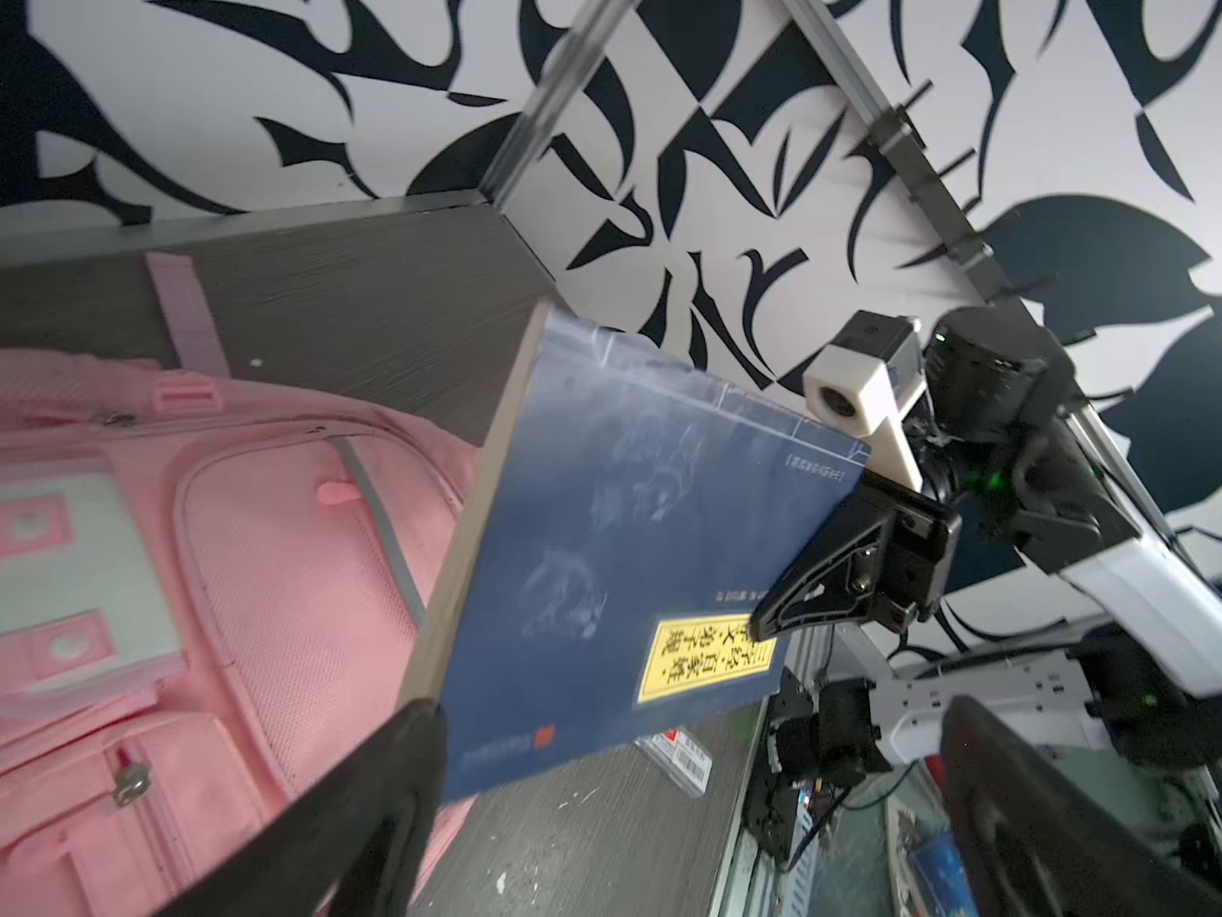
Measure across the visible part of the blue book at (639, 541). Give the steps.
Actual size: about 13.3 cm
Endpoints: (554, 766), (704, 373)
Size in the image = sqrt((704 - 554)^2 + (766 - 373)^2) = 421 px
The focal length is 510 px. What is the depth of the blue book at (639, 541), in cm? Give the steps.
Distance = focal length * actual size / size in the image = 510 * 13.3 / 421 = 16.1 cm
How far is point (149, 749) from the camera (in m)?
0.245
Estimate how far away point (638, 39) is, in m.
0.639
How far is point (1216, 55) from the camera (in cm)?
47.3
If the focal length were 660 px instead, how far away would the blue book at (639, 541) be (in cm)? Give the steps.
Distance = focal length * actual size / size in the image = 660 * 13.3 / 421 = 20.9 cm
